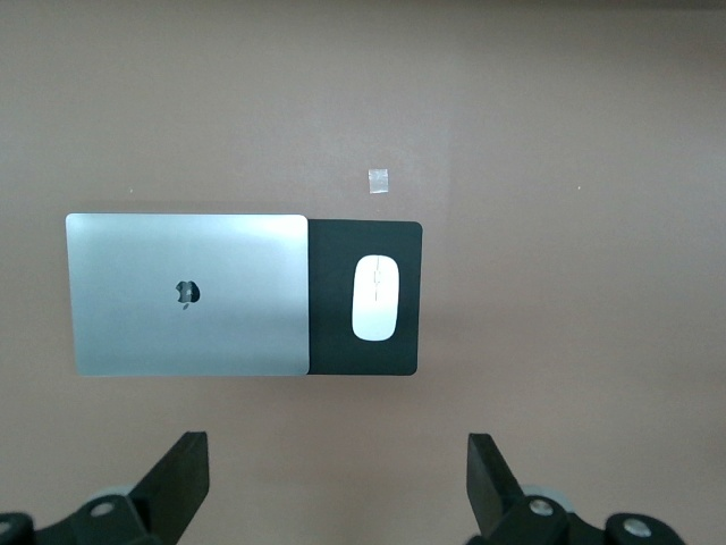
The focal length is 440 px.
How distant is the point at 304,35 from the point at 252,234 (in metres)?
0.255

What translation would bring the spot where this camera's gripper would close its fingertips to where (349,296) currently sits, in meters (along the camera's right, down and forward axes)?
(-0.012, -0.037, 0.418)

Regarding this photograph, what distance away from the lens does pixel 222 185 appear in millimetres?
561

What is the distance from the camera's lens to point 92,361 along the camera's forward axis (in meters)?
0.577

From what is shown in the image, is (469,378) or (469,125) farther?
(469,378)

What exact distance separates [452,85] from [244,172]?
28.6 cm

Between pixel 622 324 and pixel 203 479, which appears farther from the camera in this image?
pixel 622 324

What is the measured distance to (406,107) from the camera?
0.557m

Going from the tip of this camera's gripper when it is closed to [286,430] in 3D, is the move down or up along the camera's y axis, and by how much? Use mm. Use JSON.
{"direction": "down", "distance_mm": 149}

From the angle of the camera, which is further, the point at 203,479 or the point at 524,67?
the point at 524,67

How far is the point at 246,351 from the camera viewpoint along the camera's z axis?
0.576 metres

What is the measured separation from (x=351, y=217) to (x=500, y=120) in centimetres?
22.9

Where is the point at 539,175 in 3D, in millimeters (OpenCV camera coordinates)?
(226, -133, 573)

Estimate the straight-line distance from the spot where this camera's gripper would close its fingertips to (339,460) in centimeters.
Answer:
48.9

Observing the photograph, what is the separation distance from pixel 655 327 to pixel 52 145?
32.69 inches

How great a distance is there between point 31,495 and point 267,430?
0.338 meters

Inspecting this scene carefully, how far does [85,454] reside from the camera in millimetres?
599

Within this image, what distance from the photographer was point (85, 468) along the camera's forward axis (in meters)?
0.601

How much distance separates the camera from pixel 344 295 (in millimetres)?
582

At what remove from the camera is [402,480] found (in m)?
0.619

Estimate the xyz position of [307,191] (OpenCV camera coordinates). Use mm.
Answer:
(-75, -111, 566)

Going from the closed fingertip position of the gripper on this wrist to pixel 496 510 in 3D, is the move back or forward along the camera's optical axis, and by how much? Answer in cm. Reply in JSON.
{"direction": "back", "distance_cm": 4.9}

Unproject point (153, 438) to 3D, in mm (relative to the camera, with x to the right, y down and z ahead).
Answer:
(-292, 221, 599)

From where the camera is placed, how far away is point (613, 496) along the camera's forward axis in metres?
0.634

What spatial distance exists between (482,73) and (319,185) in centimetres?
25.1
